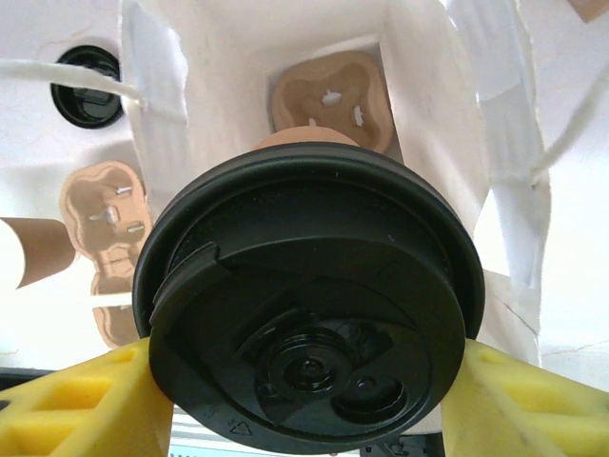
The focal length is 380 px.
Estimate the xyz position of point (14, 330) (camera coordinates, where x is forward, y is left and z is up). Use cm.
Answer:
(49.8, 38.7, -13.8)

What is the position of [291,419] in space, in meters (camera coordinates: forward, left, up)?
(0.089, 0.003, -0.046)

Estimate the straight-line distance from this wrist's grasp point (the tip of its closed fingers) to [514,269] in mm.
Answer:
94

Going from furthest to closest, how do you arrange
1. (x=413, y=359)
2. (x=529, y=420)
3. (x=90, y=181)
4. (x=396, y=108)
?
1. (x=90, y=181)
2. (x=396, y=108)
3. (x=413, y=359)
4. (x=529, y=420)

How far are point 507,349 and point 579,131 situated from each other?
0.296 m

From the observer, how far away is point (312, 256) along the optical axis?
0.222 feet

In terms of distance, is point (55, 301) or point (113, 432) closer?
point (113, 432)

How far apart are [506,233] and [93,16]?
0.492 meters

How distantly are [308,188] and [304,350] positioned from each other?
0.105ft

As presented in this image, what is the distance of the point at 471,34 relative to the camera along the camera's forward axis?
14.8 cm

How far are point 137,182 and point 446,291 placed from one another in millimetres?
380

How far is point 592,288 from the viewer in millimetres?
356

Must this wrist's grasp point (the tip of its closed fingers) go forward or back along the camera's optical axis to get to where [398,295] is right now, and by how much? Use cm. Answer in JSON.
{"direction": "back", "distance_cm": 2.2}

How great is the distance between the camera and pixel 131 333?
43.4cm

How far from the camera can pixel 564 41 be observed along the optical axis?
0.338 m

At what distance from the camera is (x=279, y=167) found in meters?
0.075

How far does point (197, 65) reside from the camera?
197 mm

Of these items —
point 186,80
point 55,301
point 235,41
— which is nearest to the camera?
point 186,80

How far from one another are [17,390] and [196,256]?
4.0 cm

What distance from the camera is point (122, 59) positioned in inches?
5.50

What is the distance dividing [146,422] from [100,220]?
1.357 ft

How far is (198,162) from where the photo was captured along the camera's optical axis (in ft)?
0.622

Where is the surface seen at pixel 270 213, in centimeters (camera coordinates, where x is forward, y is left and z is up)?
(7.2, 0.6, 0.3)

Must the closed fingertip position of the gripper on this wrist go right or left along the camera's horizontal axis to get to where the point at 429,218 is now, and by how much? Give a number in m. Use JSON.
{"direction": "right", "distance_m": 0.026}

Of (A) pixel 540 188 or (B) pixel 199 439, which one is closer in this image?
(A) pixel 540 188

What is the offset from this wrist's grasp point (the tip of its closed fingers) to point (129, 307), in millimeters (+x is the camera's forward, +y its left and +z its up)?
(350, 208, -60)

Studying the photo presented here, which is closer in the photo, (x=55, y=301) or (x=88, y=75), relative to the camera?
(x=88, y=75)
